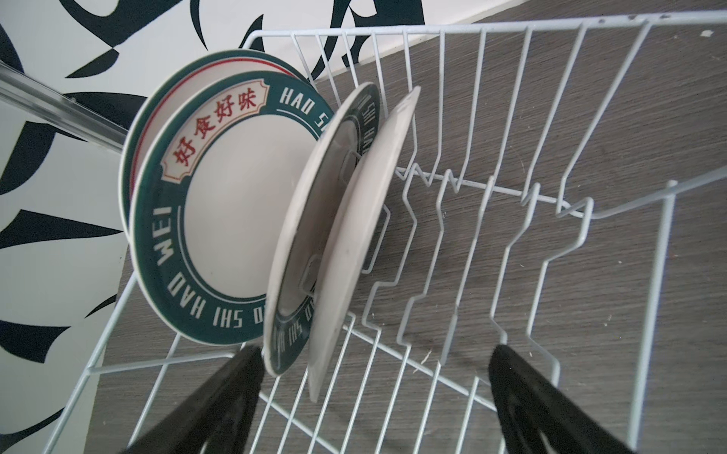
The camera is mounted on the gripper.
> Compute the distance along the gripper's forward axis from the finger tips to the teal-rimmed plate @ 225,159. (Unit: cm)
9.4 centimeters
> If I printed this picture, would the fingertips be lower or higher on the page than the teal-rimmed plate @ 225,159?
lower
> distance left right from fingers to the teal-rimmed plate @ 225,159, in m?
left by 0.090 meters
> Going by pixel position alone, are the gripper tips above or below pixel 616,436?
above
